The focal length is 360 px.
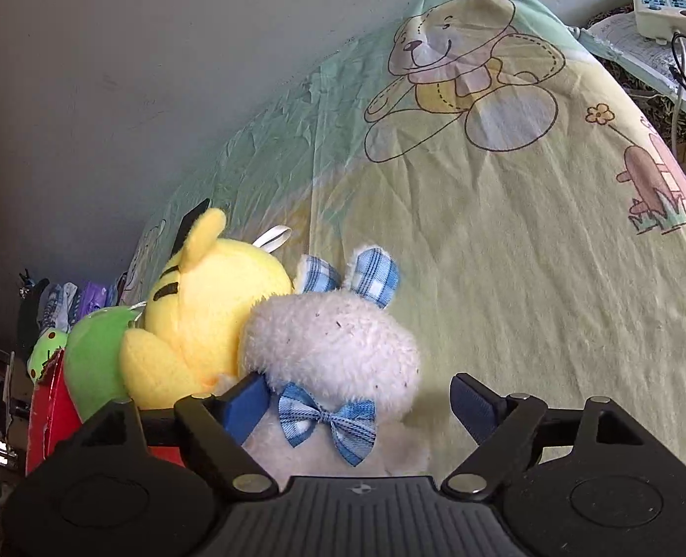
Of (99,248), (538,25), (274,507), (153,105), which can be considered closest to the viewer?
(274,507)

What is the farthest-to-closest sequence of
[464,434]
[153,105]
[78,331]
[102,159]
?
[102,159], [153,105], [78,331], [464,434]

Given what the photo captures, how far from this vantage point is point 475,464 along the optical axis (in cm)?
6.1

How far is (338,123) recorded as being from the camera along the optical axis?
0.326 metres

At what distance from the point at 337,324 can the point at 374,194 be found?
157 millimetres

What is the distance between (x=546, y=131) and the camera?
0.175 metres

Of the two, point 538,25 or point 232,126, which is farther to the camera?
point 232,126

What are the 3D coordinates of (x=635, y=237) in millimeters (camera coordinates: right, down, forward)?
(128, -19, 124)

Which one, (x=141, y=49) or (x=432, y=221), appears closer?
(x=432, y=221)

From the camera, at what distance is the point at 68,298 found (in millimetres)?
763

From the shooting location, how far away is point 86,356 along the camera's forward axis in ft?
0.518

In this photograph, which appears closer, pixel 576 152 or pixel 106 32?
pixel 576 152

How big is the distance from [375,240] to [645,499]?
0.673 ft

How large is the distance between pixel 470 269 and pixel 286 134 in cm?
29.7

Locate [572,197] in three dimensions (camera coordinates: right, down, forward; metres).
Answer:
(0.112, -0.041, 0.152)

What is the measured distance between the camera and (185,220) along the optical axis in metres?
0.480

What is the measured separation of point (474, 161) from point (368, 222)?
0.262 feet

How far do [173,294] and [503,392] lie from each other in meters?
0.151

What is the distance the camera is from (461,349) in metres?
0.164

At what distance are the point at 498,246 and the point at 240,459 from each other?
154 mm

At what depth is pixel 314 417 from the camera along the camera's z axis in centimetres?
10.3

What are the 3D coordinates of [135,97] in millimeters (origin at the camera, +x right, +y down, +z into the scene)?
(-327, -282, 454)

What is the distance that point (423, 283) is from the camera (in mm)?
193
